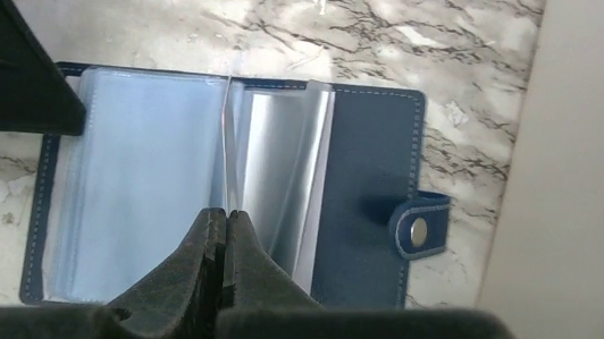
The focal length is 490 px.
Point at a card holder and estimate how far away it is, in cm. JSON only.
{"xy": [318, 145], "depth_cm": 19.0}
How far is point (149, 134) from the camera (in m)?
0.202
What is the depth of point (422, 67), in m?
0.213
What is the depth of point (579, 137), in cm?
16.5
